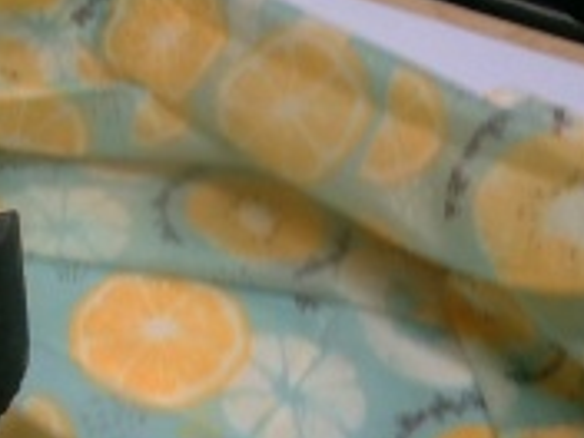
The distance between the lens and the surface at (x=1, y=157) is 24.2 centimeters.
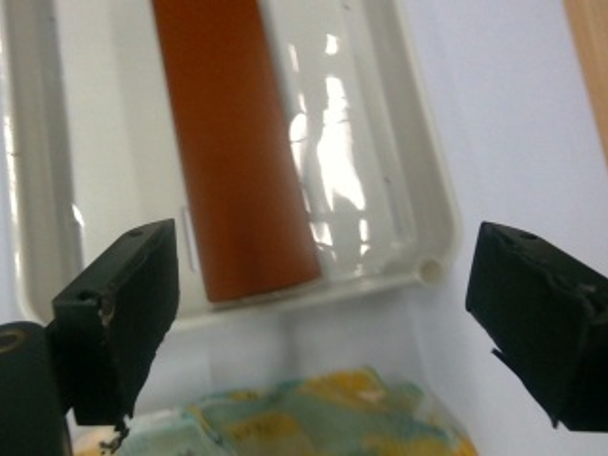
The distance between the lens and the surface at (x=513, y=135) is 28.1 centimeters.
